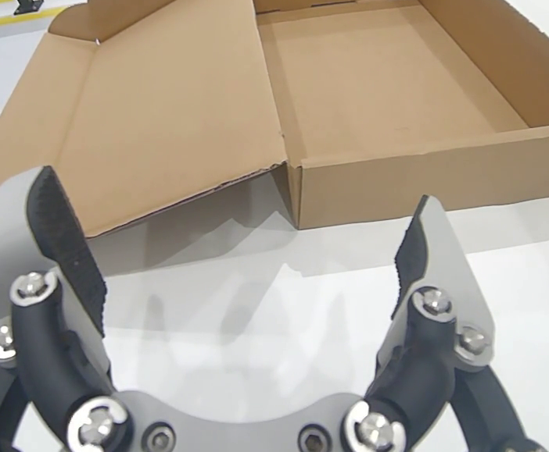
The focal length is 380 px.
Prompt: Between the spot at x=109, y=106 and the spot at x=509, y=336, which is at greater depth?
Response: the spot at x=109, y=106

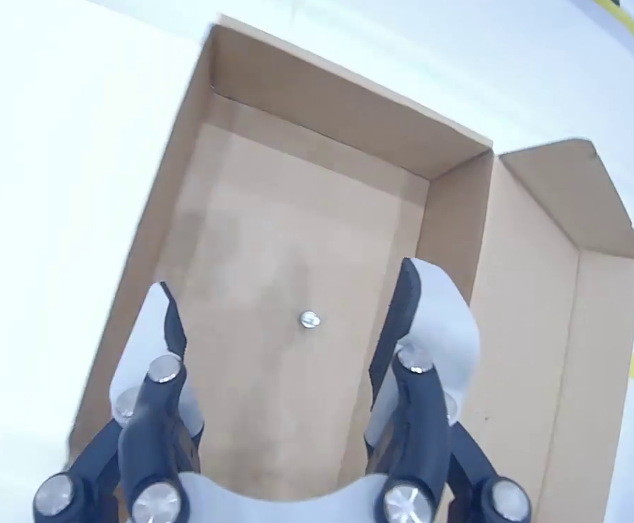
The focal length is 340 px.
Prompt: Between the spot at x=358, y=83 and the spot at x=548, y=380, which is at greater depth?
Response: the spot at x=548, y=380

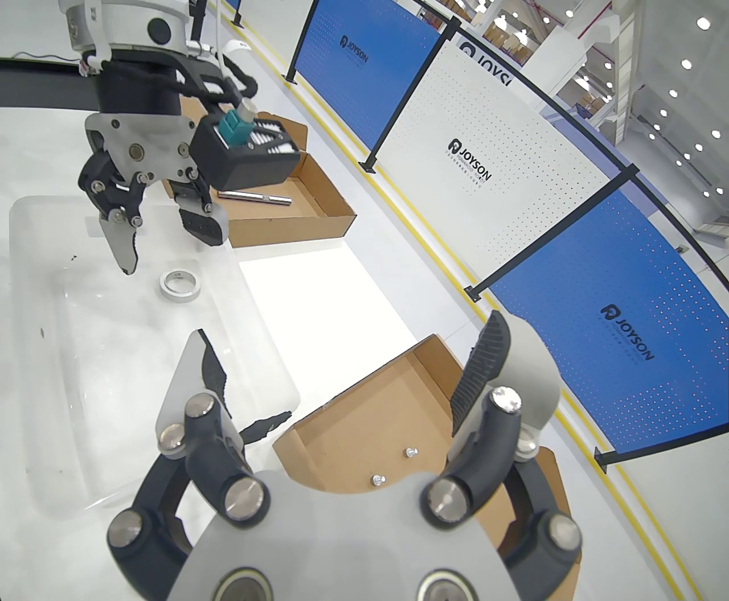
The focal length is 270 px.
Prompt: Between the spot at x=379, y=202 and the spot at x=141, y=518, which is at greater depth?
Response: the spot at x=379, y=202

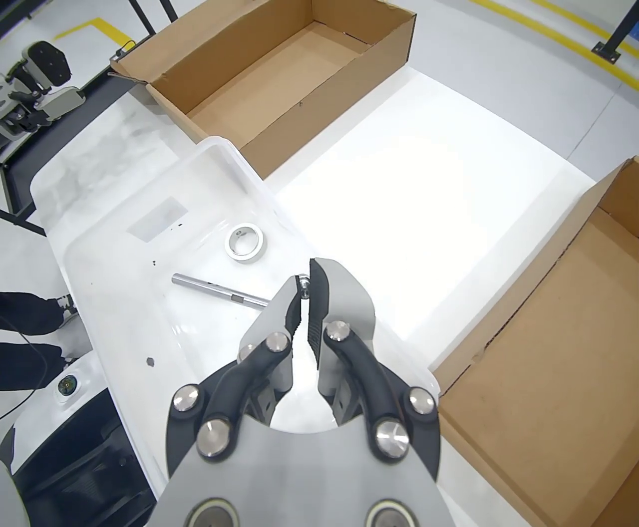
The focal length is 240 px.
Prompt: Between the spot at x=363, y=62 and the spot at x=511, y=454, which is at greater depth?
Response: the spot at x=363, y=62

